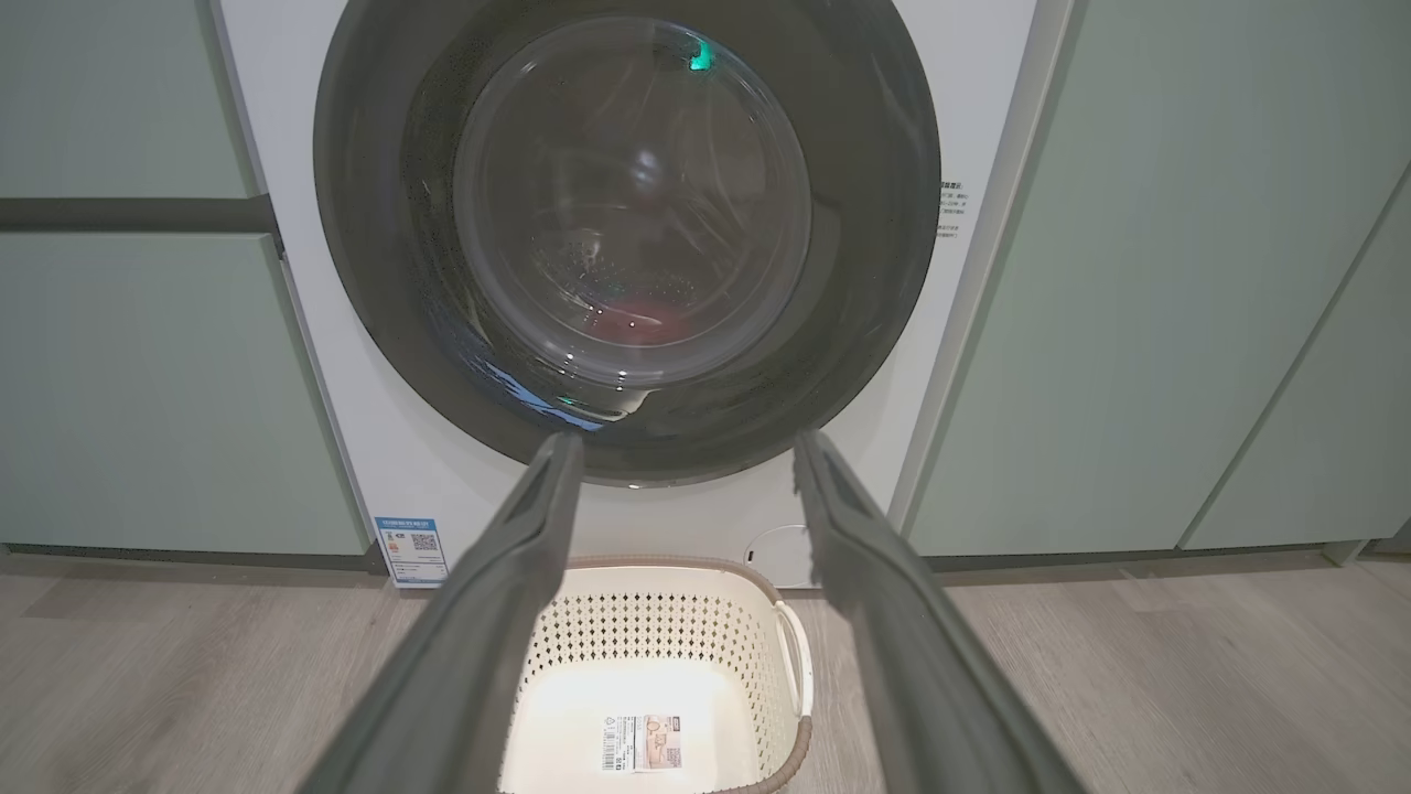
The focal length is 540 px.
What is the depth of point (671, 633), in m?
0.61
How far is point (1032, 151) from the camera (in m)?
0.45
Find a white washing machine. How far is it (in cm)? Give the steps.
Location: (629, 200)
Endpoints: (295, 293), (955, 293)
Span in the image = 955 - 295 = 660 px
Actual span ~ 59.5 cm
Depth = focal length * actual span / span in the image = 540 * 59.5 / 660 = 48.7 cm
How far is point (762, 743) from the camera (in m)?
0.52
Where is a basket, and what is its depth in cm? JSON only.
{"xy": [668, 637], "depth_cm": 61.6}
